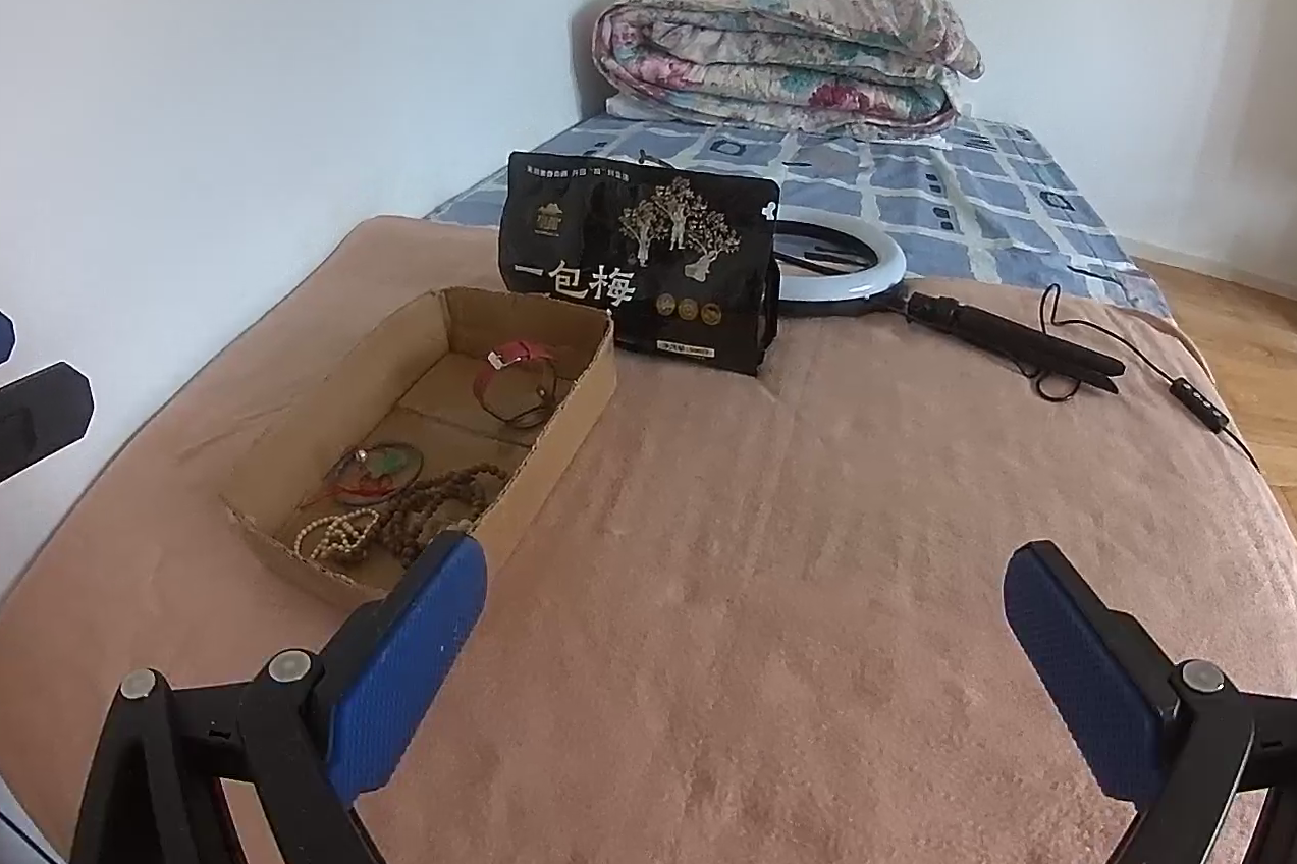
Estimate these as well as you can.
depth of the red watch
=> approximately 15.3 inches
Hey, how wide's the black snack bag?
=> approximately 5.7 inches
Depth of the black snack bag from the viewer?
=> approximately 18.6 inches
